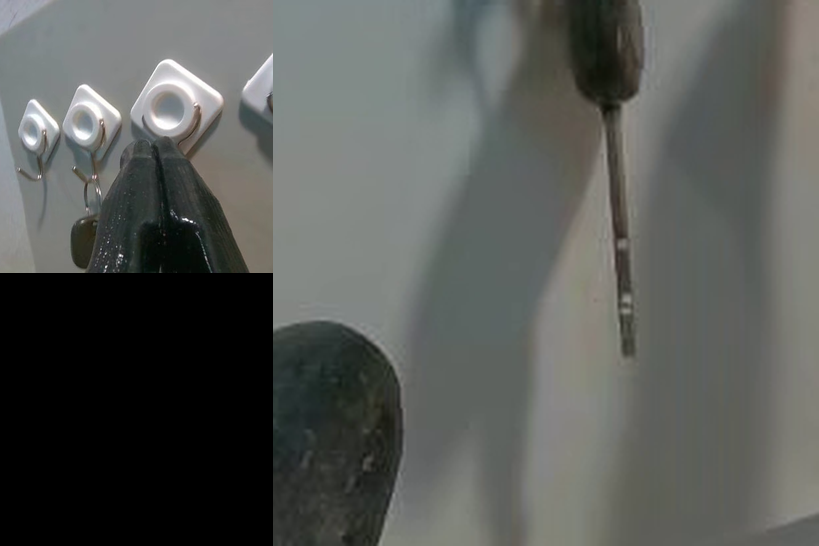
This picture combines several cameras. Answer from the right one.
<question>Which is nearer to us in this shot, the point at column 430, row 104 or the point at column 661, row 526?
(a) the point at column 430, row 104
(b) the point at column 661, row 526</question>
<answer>(a) the point at column 430, row 104</answer>
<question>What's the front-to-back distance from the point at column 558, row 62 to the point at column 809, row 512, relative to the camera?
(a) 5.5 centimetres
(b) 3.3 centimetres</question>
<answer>(a) 5.5 centimetres</answer>
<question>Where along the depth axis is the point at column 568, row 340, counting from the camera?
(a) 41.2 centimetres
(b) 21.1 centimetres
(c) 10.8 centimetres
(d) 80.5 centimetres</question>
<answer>(b) 21.1 centimetres</answer>
